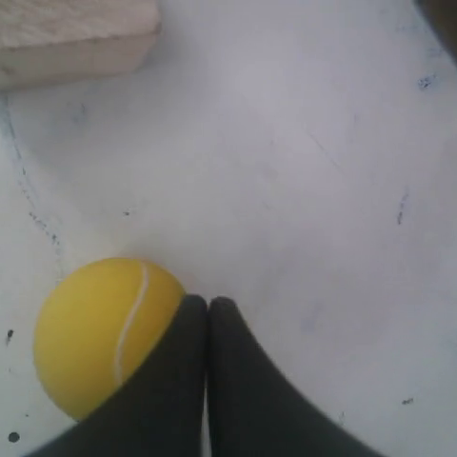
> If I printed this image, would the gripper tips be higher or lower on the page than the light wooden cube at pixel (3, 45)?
Lower
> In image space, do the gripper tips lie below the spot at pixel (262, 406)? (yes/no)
No
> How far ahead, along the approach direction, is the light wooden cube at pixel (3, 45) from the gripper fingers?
31 millimetres
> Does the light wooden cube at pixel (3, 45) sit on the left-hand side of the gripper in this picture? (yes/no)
Yes
